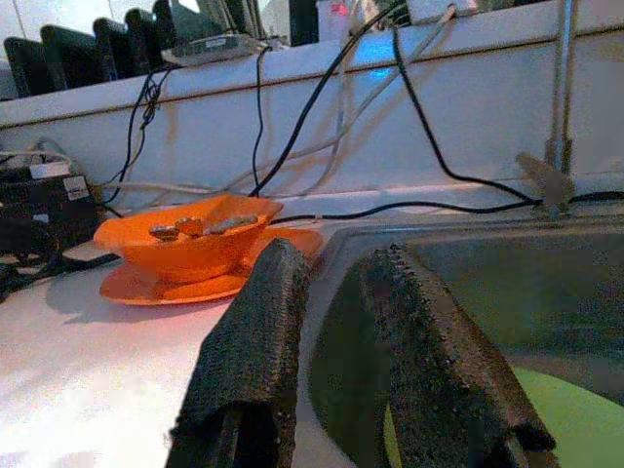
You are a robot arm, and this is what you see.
What distance separates point (319, 340) from the camera?
~10.8 inches
i need the depth for point (456, 31)
~17.4 inches
How far away from the viewer does point (13, 97) sit?
~28.1 inches
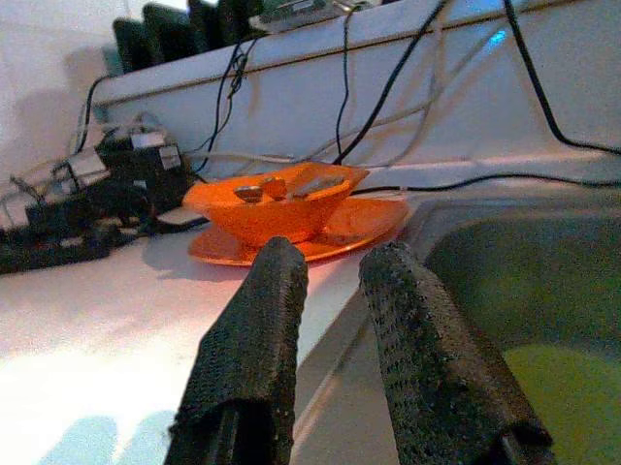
What distance separates point (374, 232) from the camera?
~14.5 inches
i need the depth for point (118, 147)
~24.6 inches
How far away from the viewer does point (97, 278) sit?
~15.1 inches
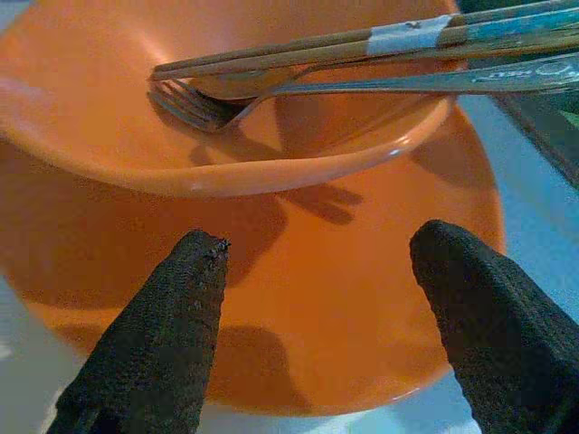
What distance separates point (461, 64) from the camera?
~4.9 inches
i need the depth for point (553, 35)
~4.3 inches
How far away from the viewer does point (467, 202) sit?
~6.7 inches
